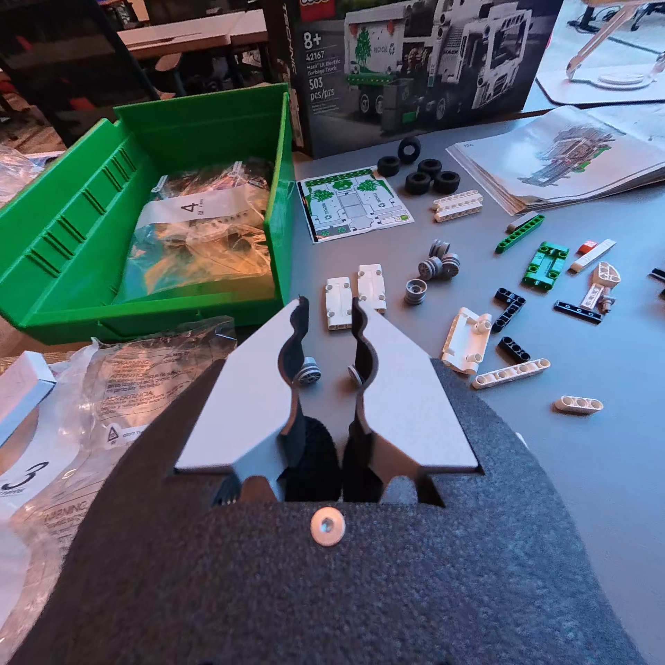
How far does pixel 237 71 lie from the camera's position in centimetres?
155.6

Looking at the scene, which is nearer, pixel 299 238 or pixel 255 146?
pixel 299 238

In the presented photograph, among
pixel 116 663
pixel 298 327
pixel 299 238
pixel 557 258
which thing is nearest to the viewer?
pixel 116 663

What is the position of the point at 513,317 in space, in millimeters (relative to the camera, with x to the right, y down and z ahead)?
(151, -12, 232)

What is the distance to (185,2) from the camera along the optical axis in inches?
77.12

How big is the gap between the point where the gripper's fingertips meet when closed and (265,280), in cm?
11.6

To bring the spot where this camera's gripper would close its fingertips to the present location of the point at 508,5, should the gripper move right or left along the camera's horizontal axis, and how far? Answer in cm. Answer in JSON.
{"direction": "right", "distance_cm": 22.0}

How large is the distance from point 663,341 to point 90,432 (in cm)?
39.2

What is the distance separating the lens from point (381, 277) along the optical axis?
264 millimetres

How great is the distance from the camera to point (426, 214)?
0.324 meters

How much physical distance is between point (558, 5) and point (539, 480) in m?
0.603

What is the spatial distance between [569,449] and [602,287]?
0.151m

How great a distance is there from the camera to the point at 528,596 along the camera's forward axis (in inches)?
1.65

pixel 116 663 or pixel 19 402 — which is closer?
pixel 116 663

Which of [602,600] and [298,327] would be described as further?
[298,327]

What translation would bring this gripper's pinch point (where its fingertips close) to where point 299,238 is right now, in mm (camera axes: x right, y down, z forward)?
(-39, -94, 170)

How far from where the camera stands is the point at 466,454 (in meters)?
0.066

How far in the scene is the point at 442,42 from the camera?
360mm

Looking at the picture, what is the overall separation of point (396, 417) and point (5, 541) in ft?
0.626

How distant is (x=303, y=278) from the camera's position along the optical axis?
284 mm

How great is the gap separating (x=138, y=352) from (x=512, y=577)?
8.83 inches

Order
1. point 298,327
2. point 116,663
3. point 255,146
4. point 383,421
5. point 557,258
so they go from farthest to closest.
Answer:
point 255,146
point 557,258
point 298,327
point 383,421
point 116,663

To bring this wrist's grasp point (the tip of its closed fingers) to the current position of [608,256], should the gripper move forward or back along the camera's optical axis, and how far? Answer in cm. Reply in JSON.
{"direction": "forward", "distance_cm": 10.7}

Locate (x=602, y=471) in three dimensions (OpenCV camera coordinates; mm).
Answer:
(160, 82, 165)

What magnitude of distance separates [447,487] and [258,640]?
0.042 metres

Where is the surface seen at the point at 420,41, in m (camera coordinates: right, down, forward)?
(0.112, -0.369, 0.354)

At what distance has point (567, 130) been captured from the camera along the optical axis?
0.363m
